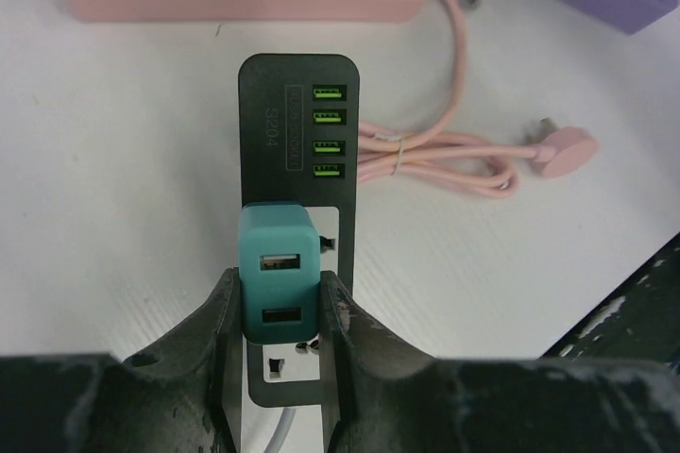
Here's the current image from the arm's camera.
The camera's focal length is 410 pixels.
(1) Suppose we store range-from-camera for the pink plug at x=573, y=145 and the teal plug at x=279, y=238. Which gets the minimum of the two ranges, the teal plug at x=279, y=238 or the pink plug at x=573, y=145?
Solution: the teal plug
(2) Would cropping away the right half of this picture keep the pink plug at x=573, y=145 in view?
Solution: no
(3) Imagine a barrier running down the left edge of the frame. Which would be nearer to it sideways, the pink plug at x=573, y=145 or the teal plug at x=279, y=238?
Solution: the teal plug
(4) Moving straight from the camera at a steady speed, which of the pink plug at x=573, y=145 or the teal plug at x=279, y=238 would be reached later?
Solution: the pink plug
